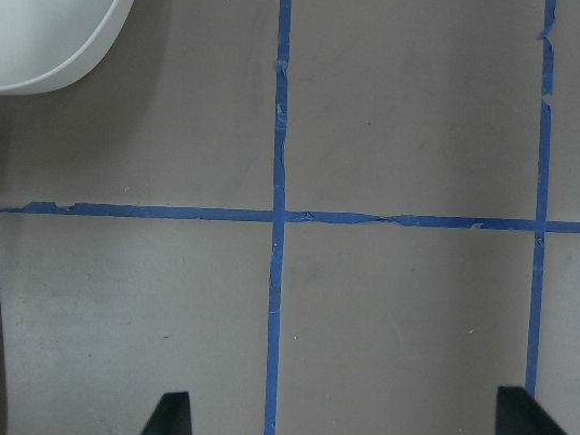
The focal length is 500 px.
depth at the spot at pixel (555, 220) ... 449 millimeters
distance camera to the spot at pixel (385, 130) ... 441 millimeters
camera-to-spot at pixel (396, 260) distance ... 445 millimeters
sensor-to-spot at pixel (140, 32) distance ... 431 millimeters
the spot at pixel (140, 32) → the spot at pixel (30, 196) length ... 168 millimeters
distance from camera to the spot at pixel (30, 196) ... 433 millimeters
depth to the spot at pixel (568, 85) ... 444 millimeters
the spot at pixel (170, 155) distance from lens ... 435 millimeters
